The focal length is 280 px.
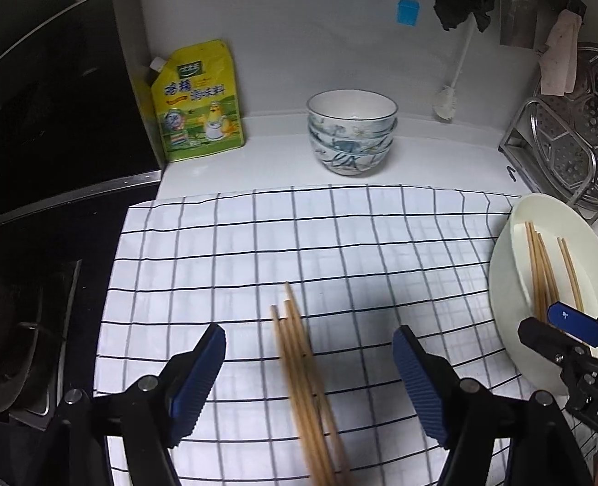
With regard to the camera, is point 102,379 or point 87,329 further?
point 87,329

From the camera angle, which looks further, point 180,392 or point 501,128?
point 501,128

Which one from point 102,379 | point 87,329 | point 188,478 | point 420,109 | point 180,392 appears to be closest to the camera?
point 180,392

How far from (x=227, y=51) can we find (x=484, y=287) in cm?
47.1

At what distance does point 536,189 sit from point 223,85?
1.946 feet

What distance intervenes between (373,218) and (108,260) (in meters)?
0.349

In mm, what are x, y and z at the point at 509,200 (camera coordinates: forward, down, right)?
(347, -71, 331)

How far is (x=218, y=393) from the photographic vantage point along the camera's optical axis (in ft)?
0.739

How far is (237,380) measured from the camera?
0.768 feet

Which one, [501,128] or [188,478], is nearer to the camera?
[188,478]

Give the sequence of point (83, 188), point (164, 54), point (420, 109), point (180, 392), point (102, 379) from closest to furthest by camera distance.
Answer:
point (180, 392)
point (102, 379)
point (164, 54)
point (83, 188)
point (420, 109)

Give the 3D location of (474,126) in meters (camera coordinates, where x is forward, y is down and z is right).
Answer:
(0.457, -0.243, 0.355)

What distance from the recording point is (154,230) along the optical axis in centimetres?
31.6

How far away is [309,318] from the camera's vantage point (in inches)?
10.71

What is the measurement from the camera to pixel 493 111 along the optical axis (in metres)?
0.428

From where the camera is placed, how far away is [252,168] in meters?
0.400

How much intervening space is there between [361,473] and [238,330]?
0.602 feet

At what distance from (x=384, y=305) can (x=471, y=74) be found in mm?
438

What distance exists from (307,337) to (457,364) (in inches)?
6.50

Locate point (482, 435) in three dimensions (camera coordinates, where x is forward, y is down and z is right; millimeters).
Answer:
(47, 49, 47)

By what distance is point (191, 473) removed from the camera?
0.576 feet

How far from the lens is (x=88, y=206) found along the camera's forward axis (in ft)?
1.179

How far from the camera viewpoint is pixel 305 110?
16.68 inches
